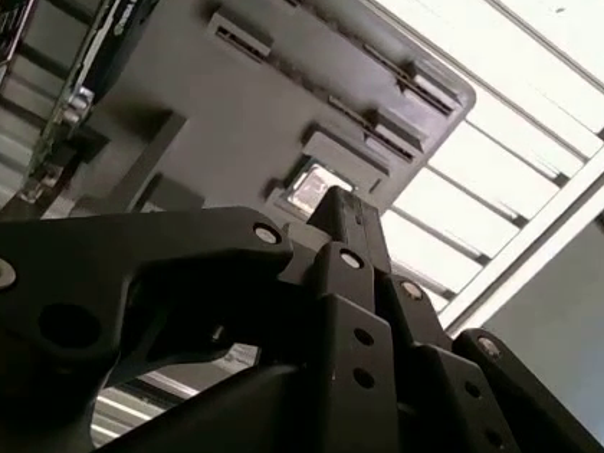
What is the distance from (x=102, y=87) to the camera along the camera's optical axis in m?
0.285

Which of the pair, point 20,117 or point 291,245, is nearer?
point 291,245

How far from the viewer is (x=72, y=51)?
35.1cm

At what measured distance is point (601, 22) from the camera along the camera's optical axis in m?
0.325

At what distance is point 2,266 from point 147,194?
0.961 ft

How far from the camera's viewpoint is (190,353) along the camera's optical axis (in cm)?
10.2

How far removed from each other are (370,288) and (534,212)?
1.037 feet

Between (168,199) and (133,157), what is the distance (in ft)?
0.130

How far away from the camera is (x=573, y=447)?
0.296ft

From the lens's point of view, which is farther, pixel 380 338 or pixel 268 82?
pixel 268 82

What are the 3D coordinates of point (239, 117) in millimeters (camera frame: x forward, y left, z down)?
(358, 39, -68)

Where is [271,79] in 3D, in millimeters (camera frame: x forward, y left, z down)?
(344, 18, -88)

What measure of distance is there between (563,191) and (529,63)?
0.096 metres

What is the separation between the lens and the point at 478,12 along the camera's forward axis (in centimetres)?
32.6

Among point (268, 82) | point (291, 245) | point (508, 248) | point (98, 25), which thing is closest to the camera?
point (291, 245)

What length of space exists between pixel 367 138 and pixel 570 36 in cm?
13.5

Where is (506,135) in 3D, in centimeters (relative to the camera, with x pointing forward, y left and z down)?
(36.6, -13.4, -5.9)

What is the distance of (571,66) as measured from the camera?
0.339 m

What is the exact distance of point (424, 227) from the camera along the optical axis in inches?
15.90

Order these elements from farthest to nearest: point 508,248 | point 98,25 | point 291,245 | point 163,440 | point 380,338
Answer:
1. point 508,248
2. point 98,25
3. point 291,245
4. point 380,338
5. point 163,440

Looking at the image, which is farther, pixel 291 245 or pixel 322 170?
pixel 322 170

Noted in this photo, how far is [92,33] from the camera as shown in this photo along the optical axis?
26.5cm

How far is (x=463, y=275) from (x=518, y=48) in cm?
16.8
